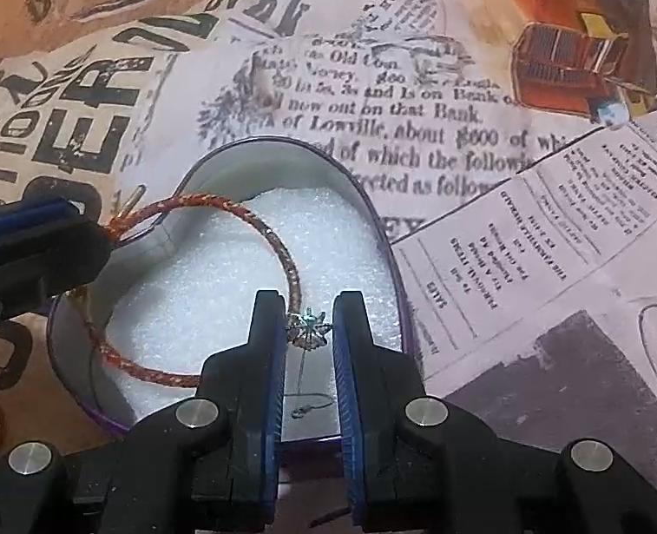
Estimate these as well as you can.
Question: What's the straight distance from the newspaper-print cover at (489, 211) over to the tin at (228, 159) in cm?
Answer: ~8.7 centimetres

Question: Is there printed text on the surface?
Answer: Yes, there is.

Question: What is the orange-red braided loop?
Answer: A cord bracelet

Question: closest to cam between the surface at (23, 170) and the tin at (228, 159)?
Answer: The tin at (228, 159) is closer.

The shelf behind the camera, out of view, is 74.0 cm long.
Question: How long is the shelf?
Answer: 74.0 cm

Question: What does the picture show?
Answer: A black robot gripper reaches for a bracelet with a small silvery charm, over an open tin lined with white foam on a newspaper-print surface.

Question: How far away does the newspaper-print cover at (489, 211) sit from the point where this was shot in cm?
Answer: Estimated at 17.4 centimetres.

